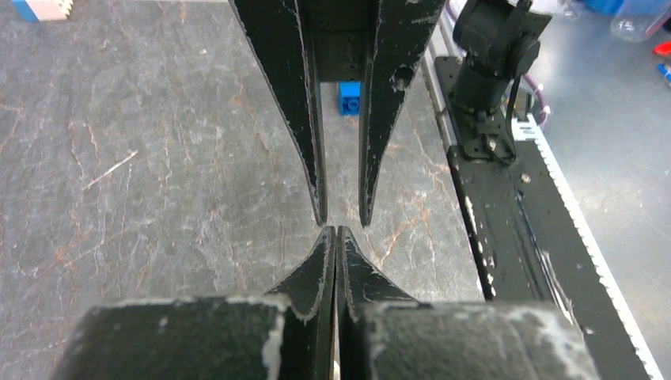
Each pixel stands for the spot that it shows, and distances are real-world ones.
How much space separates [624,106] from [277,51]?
0.566 m

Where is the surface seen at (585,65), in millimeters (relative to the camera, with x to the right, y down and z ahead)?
(388, -199, 536)

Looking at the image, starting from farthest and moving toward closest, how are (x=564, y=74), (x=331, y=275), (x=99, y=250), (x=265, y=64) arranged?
(x=564, y=74) > (x=99, y=250) > (x=265, y=64) > (x=331, y=275)

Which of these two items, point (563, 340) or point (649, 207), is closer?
point (563, 340)

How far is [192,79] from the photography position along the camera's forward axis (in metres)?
0.473

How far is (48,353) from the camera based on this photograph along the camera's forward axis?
0.907 feet

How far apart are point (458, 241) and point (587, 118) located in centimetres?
28.8

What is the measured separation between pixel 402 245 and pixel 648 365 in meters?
0.229

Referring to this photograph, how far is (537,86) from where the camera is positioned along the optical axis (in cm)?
48.2

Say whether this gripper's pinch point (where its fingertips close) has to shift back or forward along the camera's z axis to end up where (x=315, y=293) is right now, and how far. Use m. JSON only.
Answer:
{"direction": "back", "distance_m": 0.068}

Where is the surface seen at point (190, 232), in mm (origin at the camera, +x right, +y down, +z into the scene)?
(-151, 41, 343)

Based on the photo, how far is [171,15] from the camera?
562 millimetres

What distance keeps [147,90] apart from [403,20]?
454mm

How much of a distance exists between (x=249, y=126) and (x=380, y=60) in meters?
0.335

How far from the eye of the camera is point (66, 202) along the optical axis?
35.5 centimetres

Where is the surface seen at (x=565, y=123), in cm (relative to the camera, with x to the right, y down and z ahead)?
(30.3, -9.2, 45.8)

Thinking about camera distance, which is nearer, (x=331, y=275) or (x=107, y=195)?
(x=331, y=275)

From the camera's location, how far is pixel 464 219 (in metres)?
0.374

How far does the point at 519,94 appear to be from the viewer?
1.577 ft

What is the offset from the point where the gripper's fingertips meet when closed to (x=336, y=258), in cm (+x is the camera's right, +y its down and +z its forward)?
(0.1, 0.3, -4.0)

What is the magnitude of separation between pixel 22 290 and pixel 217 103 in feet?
0.913

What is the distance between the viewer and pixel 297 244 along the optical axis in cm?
34.2

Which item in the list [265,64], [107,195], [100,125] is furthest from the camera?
[100,125]

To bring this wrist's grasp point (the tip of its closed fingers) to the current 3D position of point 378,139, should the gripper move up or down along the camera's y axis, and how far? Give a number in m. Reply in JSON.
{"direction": "up", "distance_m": 0.040}

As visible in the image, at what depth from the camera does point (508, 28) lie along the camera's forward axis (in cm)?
33.9

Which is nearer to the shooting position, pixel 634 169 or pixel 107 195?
pixel 107 195

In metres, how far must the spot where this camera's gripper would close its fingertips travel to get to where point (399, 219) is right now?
0.223
